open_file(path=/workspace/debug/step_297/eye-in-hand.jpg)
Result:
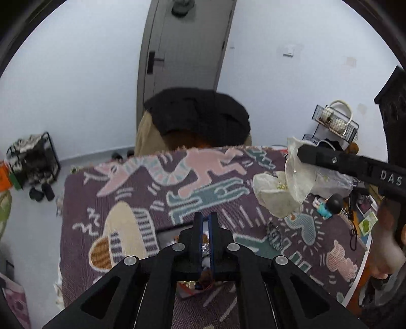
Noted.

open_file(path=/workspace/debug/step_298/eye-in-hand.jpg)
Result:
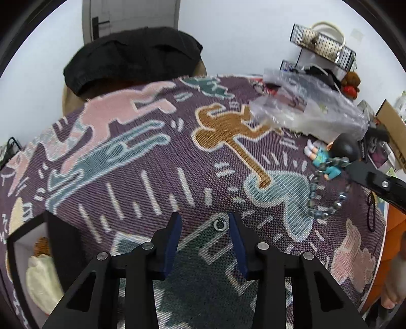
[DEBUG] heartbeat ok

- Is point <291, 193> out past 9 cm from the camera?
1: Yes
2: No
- 1
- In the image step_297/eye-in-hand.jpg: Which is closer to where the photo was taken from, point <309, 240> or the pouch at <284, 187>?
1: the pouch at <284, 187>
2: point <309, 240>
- 1
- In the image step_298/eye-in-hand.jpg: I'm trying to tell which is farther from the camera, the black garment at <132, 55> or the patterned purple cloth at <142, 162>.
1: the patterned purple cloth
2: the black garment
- 2
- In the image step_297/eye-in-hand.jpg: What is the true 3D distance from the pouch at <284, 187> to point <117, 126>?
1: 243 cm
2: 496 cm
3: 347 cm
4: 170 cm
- 4
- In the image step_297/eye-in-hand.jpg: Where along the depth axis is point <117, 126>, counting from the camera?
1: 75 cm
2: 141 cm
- 2
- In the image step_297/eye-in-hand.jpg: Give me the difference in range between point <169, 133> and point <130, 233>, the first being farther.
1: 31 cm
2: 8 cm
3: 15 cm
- 1
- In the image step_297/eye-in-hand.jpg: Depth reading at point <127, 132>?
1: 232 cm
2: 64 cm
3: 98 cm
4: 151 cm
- 4
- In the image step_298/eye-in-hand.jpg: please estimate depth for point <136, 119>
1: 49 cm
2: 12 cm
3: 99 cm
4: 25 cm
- 4
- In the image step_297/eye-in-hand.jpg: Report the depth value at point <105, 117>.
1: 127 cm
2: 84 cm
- 1
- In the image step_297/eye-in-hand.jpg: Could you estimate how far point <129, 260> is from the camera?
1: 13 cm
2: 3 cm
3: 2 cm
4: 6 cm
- 4
